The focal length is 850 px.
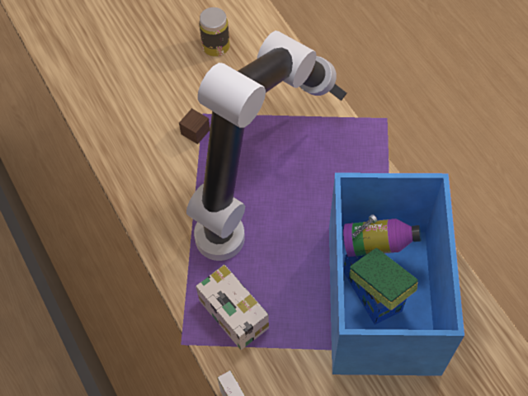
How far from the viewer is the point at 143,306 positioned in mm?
2265

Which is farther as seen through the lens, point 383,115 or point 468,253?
point 383,115

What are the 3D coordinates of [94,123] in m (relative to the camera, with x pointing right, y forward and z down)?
(-0.366, 1.826, -0.161)

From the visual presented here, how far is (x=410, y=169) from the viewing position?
2451 mm

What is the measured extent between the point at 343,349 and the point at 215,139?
1.355 feet

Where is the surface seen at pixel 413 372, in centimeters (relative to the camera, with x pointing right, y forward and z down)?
(27.1, 153.2, 31.6)

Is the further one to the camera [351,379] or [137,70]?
[137,70]

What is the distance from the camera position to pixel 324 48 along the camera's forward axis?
2.67 meters

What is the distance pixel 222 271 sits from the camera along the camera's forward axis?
1.57 m

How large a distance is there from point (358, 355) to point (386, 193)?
0.985ft

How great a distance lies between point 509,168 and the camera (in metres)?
2.45

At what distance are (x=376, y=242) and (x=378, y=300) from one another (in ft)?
0.35

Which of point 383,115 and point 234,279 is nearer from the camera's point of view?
point 234,279

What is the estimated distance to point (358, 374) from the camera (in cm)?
154.7

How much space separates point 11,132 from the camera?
253.8cm

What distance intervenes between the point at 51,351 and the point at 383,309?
1043mm

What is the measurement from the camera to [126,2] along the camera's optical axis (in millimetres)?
1987
